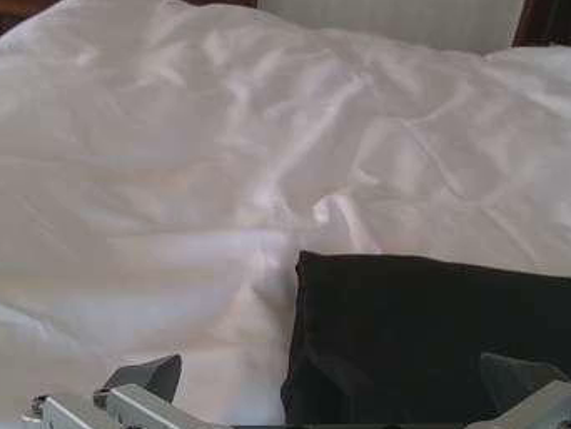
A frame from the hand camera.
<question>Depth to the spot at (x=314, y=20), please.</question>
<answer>357.1 cm</answer>
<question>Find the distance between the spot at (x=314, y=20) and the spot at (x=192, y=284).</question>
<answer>339.8 cm</answer>
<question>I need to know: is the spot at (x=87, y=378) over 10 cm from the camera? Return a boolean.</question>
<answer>true</answer>
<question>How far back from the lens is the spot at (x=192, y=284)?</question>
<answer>35.9 cm</answer>
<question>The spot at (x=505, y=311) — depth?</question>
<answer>34.9 cm</answer>
